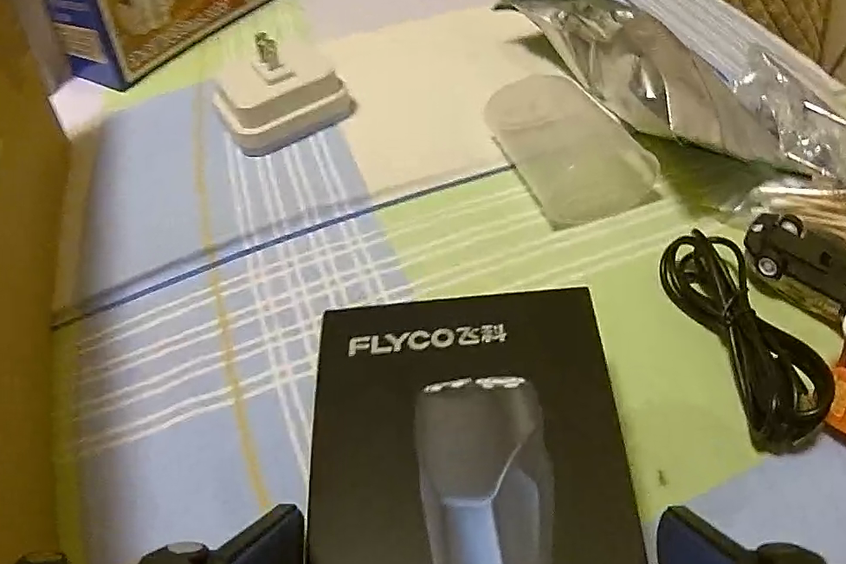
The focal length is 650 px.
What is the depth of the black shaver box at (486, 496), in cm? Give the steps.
Real size ≈ 7.3 cm
Edge pixels: (309, 511), (630, 484)
Apparent size = √((630 - 309)² + (511 - 484)²) = 322 px
Distance from the camera = focal length · real size / apparent size = 650 · 7.3 / 322 = 14.7 cm
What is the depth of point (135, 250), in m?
0.268
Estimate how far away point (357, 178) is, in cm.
29.0
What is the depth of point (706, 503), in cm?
19.2
